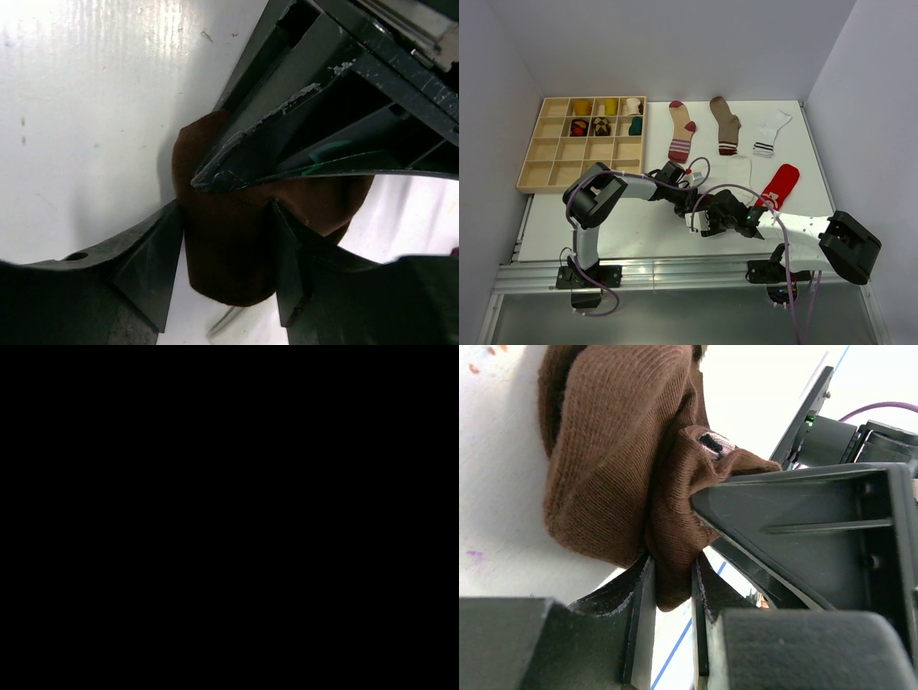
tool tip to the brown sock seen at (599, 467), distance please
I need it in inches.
2.9 inches

